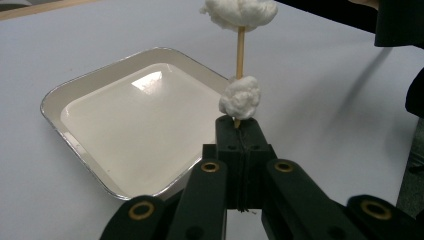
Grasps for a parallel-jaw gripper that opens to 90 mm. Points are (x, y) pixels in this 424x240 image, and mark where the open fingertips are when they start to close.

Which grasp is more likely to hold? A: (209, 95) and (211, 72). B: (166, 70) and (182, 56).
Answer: B

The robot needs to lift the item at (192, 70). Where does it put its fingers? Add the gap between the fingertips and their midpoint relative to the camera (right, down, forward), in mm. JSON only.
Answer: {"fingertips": [[158, 72], [189, 54]], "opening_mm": 55, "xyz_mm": [-46, -70, 267]}

